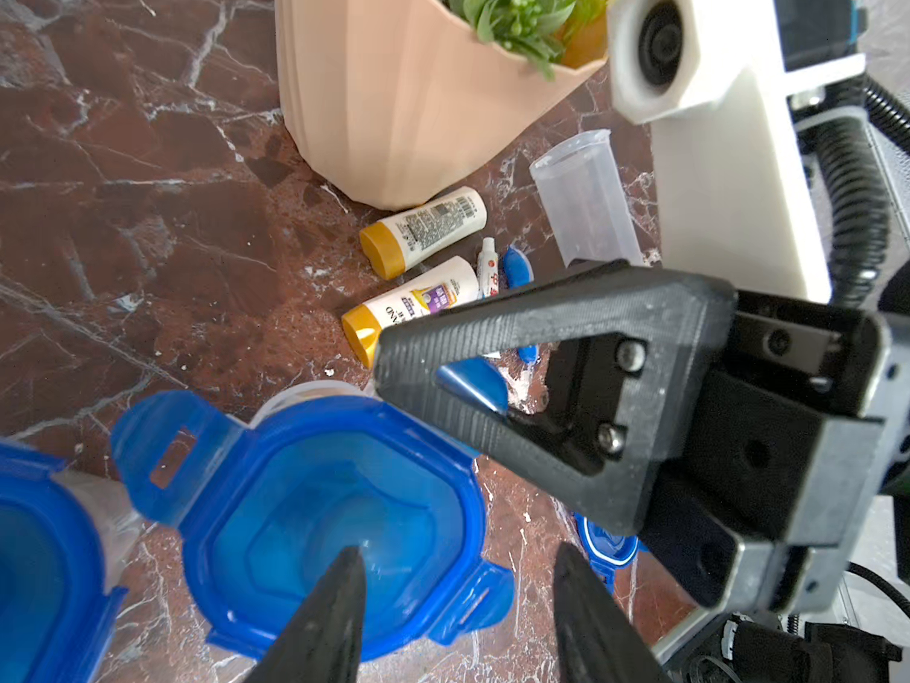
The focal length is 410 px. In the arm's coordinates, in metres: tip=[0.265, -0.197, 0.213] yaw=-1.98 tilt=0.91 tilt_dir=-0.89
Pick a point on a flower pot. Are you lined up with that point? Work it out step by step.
Flower pot: pixel (401, 102)
Going straight down, the gripper lands at: (399, 545)
Error right in the image ≈ 0.008 m
Error up in the image ≈ 0.197 m
Image right, in the arm's axes = (cos(yaw), sin(yaw)) = (cos(-1.98), sin(-1.98)) = (-0.398, -0.917)
Image up, in the arm's axes = (-sin(yaw), cos(yaw)) = (0.917, -0.398)
Move = error right × image right + error up × image up = 0.008 × (-0.398, -0.917) + 0.197 × (0.917, -0.398) = (0.177, -0.086) m
Goal = tip + move = (0.265, -0.197) + (0.177, -0.086) = (0.442, -0.283) m
Length of the move = √(0.177² + (-0.086)²) = 0.197 m
Lined up (within 0.02 m)? 0.197 ≥ 0.02, so no
